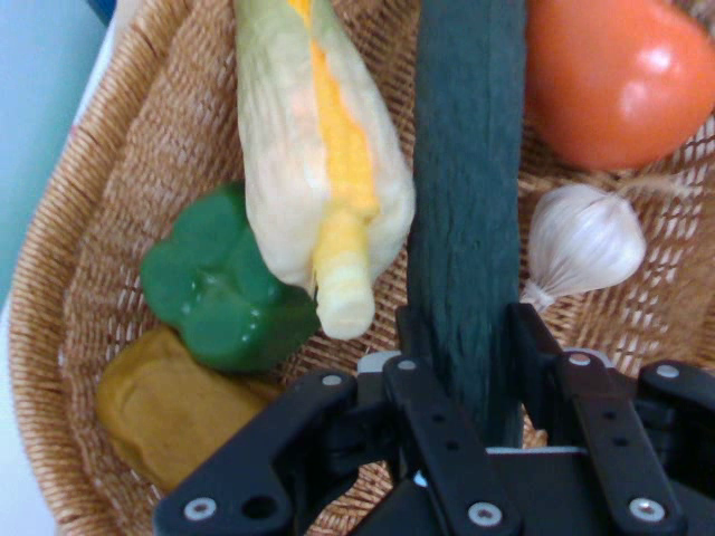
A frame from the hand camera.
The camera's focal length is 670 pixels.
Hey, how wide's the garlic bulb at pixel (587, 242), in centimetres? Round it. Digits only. 5
